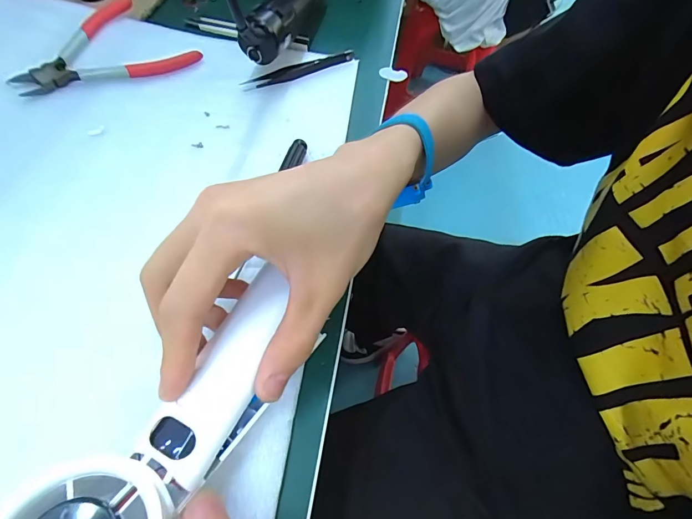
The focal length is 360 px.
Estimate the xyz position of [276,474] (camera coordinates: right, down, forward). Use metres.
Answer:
(-0.035, 0.109, 0.184)

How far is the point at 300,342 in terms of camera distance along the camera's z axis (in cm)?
16.3

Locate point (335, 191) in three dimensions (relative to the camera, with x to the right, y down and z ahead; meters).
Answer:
(-0.005, -0.031, 0.162)

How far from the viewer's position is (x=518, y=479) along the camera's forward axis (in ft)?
1.08

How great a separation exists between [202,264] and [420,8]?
1.16 metres

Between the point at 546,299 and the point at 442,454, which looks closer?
the point at 442,454

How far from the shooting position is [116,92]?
1.037 ft

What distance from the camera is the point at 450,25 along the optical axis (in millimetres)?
1015

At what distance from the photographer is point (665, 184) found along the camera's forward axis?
222 millimetres

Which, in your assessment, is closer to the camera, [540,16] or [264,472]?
[264,472]

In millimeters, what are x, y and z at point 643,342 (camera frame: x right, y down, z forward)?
(210, 58, 255)

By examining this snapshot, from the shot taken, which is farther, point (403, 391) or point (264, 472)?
point (403, 391)

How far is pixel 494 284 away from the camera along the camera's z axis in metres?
0.43

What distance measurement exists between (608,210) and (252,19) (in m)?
0.30

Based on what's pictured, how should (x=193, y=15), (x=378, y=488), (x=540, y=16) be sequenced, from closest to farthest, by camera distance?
1. (x=378, y=488)
2. (x=193, y=15)
3. (x=540, y=16)

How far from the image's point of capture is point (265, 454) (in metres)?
0.19

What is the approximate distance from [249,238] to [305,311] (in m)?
0.04

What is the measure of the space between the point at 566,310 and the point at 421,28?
3.532 feet

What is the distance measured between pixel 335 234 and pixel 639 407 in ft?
0.84

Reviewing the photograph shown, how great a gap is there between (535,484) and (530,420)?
0.06 meters

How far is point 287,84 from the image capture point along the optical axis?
1.125 feet

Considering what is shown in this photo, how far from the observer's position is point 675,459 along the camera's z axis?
0.22 metres

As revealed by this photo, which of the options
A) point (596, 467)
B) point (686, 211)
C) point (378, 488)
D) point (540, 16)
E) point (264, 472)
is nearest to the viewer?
point (264, 472)
